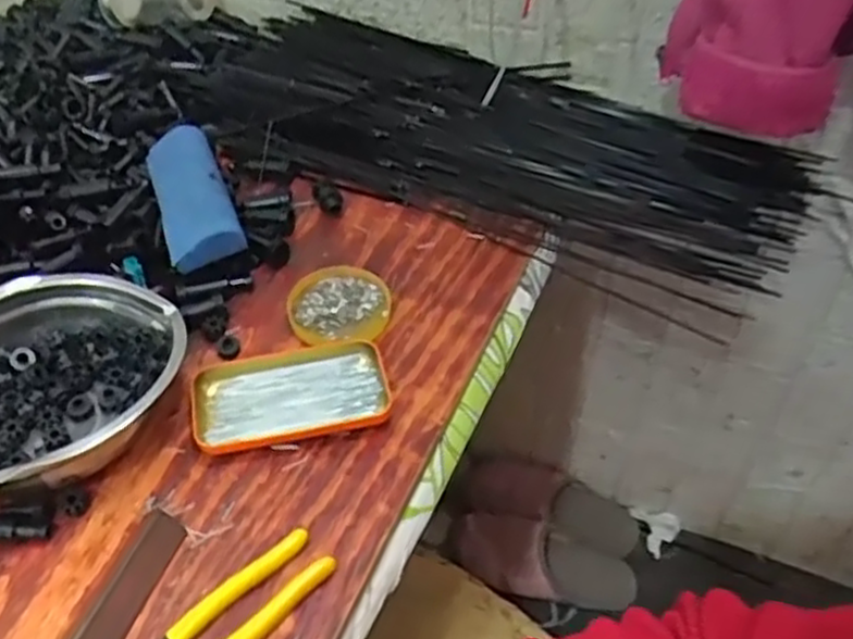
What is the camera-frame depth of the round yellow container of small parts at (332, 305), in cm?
68.0
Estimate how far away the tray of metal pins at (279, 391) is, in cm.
61.2
